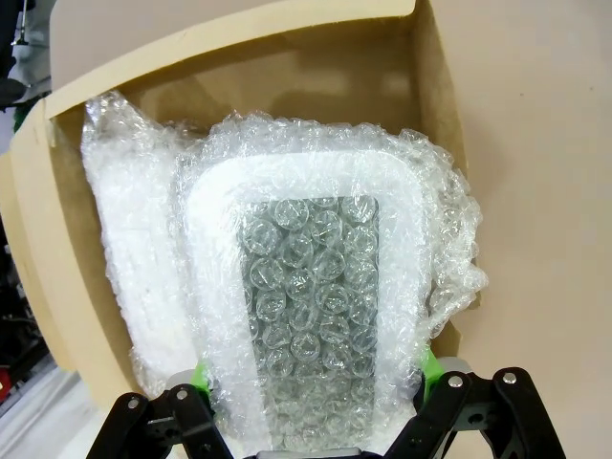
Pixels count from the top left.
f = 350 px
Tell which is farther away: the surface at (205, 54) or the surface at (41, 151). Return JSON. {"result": "surface at (41, 151)"}
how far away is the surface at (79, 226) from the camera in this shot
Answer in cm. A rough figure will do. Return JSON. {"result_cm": 16}
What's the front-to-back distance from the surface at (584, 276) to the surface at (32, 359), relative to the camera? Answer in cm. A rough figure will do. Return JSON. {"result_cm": 93}
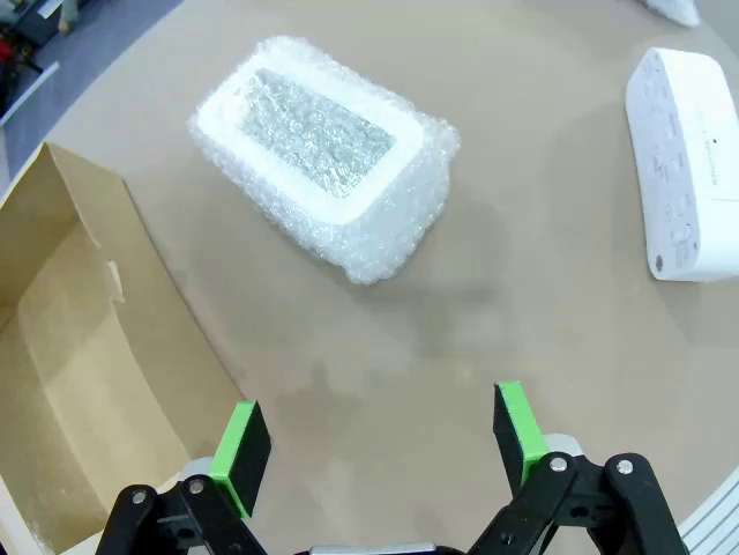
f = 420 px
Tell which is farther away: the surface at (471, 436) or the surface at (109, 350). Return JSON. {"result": "surface at (109, 350)"}
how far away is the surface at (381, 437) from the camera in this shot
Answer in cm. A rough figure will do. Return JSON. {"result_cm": 24}
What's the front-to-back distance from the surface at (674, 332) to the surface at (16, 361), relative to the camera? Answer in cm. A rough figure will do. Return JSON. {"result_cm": 6}
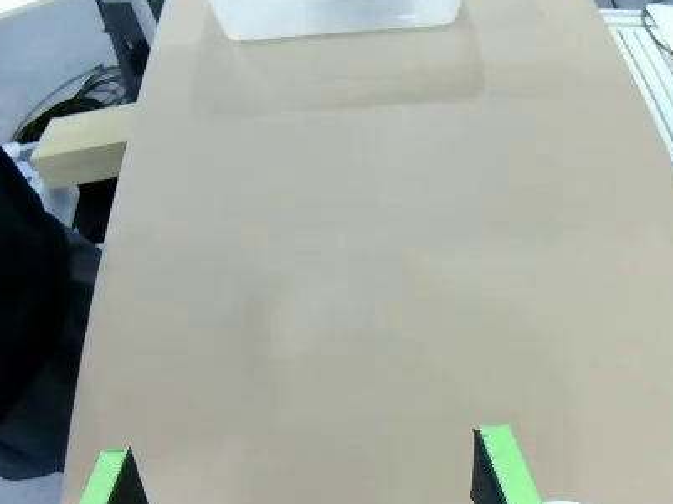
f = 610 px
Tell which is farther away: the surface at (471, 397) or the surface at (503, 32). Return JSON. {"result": "surface at (503, 32)"}
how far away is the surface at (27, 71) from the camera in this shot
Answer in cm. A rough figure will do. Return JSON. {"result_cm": 217}
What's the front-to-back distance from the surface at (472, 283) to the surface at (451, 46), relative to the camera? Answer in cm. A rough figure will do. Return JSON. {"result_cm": 17}
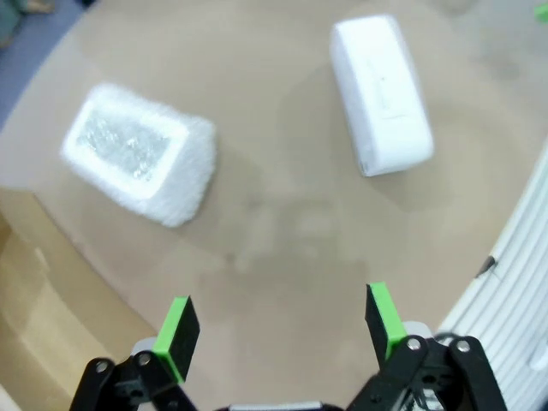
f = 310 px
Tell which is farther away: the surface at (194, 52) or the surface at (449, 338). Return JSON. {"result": "surface at (449, 338)"}
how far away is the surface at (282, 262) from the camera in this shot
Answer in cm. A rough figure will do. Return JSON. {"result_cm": 29}
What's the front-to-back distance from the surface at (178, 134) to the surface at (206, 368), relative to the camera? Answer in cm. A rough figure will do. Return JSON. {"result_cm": 6}
